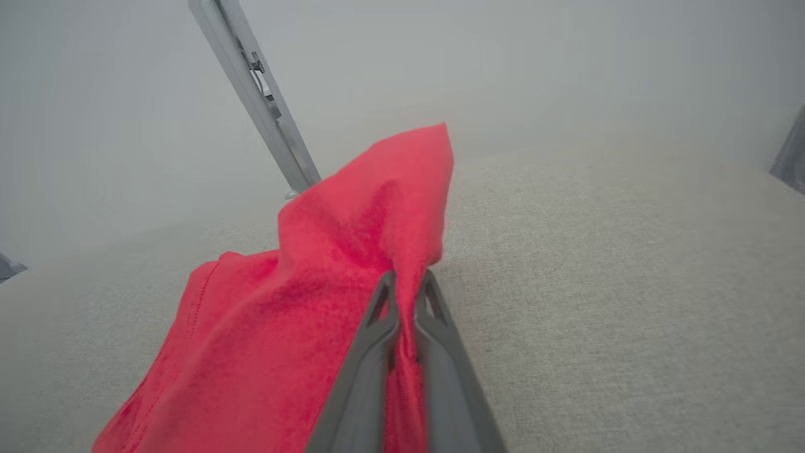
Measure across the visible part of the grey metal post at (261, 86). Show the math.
Actual span ≈ 7.1 cm
Edge pixels: (240, 98), (274, 80)
Apparent span = √((274 − 240)² + (98 − 80)²) = 38 px
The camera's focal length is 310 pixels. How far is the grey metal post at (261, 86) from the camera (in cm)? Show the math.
Depth = focal length × actual span / apparent span = 310 × 7.1 / 38 = 57.9 cm
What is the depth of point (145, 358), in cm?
22.2
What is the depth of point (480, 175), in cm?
31.4
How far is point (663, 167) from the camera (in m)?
0.258
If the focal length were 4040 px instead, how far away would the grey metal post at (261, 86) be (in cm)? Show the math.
Depth = focal length × actual span / apparent span = 4040 × 7.1 / 38 = 754.8 cm
